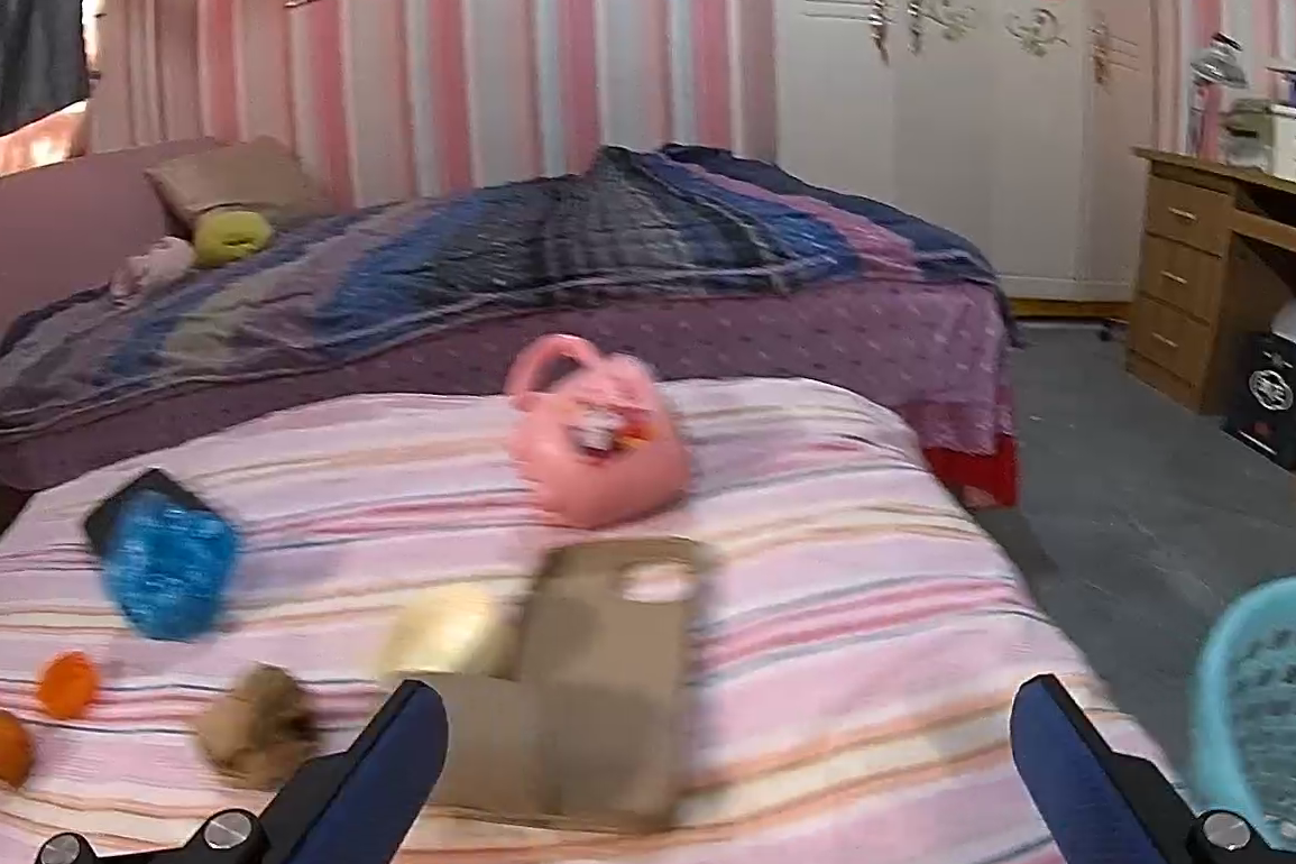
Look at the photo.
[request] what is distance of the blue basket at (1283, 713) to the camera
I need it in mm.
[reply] about 284 mm
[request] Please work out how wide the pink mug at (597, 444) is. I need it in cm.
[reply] about 7.9 cm
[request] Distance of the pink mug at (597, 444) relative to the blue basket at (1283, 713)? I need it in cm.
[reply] about 40.5 cm
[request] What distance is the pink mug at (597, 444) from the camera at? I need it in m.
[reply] about 0.317 m
